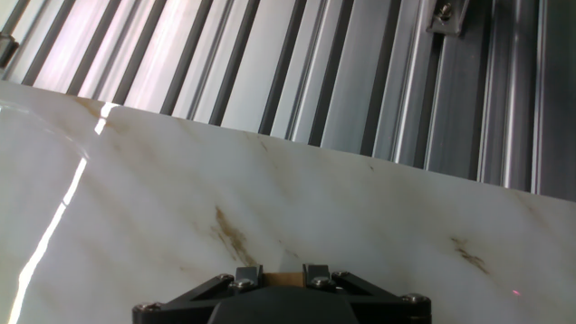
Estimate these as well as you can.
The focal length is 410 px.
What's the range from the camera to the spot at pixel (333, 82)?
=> 32.3 centimeters, roughly.
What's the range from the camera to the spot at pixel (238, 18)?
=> 34.5 centimeters, roughly.
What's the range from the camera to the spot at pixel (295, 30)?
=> 34.0 centimeters, roughly.
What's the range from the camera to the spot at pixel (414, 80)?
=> 32.2 centimeters, roughly.
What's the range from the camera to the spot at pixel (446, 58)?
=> 32.9 centimeters, roughly.
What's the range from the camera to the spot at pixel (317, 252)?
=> 27.8 centimeters, roughly.
